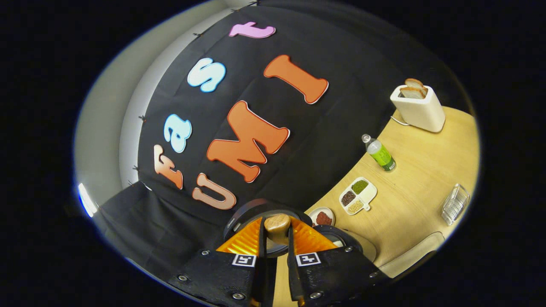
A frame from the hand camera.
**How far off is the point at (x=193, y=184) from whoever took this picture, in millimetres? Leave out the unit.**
797

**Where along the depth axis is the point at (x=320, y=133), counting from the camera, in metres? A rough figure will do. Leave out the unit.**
0.61

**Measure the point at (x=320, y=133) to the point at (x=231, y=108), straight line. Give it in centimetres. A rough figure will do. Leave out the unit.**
44

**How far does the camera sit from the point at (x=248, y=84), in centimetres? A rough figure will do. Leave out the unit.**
54

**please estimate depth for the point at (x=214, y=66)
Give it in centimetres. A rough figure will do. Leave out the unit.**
50

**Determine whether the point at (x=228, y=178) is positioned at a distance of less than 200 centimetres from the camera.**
Yep

